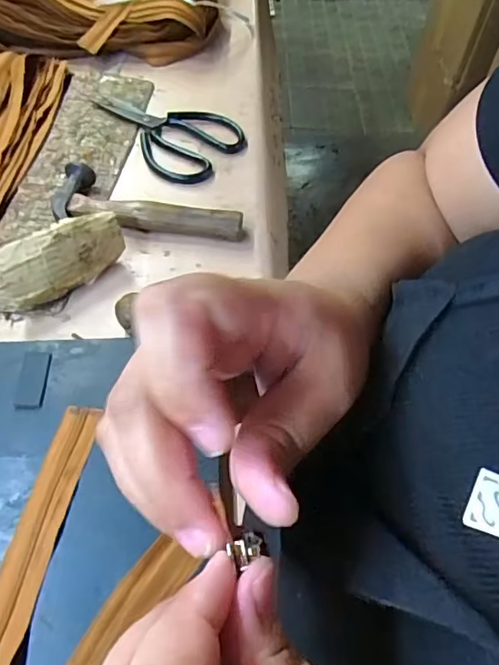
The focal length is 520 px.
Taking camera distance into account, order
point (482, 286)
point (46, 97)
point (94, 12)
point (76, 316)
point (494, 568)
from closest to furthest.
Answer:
point (494, 568) < point (482, 286) < point (76, 316) < point (46, 97) < point (94, 12)

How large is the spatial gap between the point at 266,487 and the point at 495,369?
0.102 meters

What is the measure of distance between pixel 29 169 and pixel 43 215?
0.256 feet

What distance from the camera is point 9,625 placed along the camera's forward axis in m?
0.333

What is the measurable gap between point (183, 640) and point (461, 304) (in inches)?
6.25

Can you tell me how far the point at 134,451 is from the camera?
156mm

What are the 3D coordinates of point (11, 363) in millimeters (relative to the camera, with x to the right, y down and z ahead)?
(-198, 26, 435)

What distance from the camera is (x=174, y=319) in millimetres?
144

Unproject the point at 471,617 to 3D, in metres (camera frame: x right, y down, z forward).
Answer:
(0.063, 0.081, 0.155)

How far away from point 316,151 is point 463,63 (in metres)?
0.556

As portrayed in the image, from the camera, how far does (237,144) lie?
0.627m

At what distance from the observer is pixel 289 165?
5.933 feet

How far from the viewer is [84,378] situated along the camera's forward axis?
43.0 centimetres

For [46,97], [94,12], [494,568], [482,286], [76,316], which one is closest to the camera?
[494,568]

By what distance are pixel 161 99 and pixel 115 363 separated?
0.406 m

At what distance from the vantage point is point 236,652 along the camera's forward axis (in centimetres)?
13.9

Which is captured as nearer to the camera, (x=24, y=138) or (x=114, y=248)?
(x=114, y=248)

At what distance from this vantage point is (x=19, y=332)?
0.479 metres

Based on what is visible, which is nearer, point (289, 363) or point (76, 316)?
point (289, 363)

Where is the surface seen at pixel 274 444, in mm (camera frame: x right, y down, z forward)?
(8, 34, 161)

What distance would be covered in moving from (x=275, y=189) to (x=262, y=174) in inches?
1.06

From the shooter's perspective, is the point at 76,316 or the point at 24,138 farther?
the point at 24,138

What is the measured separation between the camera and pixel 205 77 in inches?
28.07
